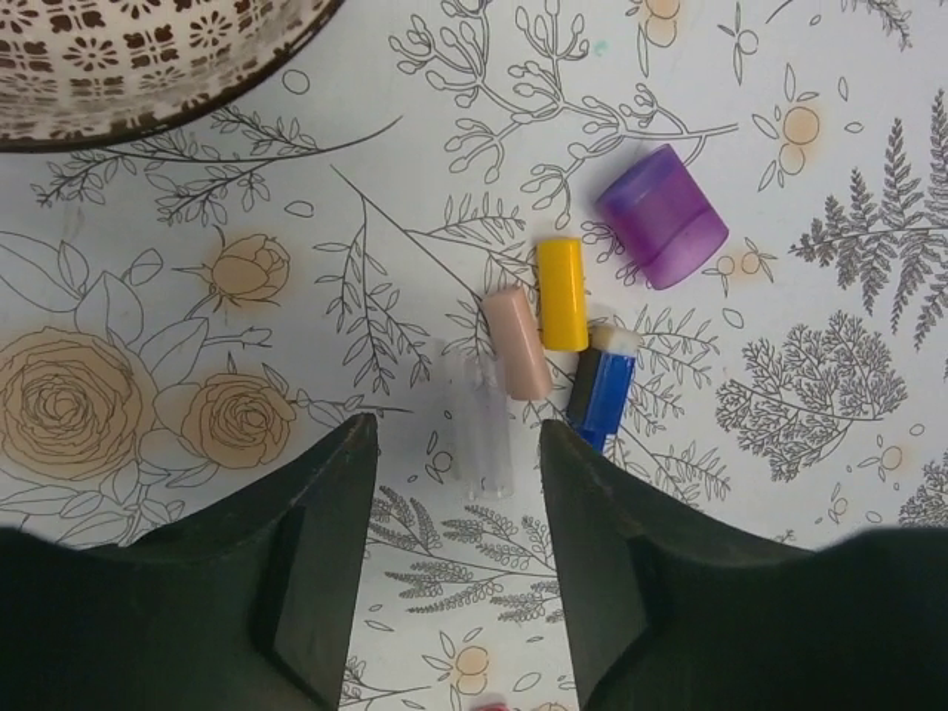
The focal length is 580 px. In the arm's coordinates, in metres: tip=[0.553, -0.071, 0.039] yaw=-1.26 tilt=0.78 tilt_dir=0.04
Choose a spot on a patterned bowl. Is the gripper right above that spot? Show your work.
Patterned bowl: pixel (94, 70)
Where the gripper would land: (443, 417)
Offset right in the image ≈ -0.079 m
Offset up in the image ≈ 0.084 m
Image right, in the arm's axes = (cos(yaw), sin(yaw)) = (cos(-1.26), sin(-1.26)) = (0.306, -0.952)
Image up, in the arm's axes = (-sin(yaw), cos(yaw)) = (0.952, 0.306)
Move = offset right × image right + offset up × image up = -0.079 × (0.306, -0.952) + 0.084 × (0.952, 0.306) = (0.056, 0.101) m
New position = tip + move = (0.553, -0.071) + (0.056, 0.101) = (0.609, 0.030) m
Distance to move = √(0.056² + 0.101²) = 0.115 m
Lined up (within 0.02 m)? 0.115 ≥ 0.02, so no
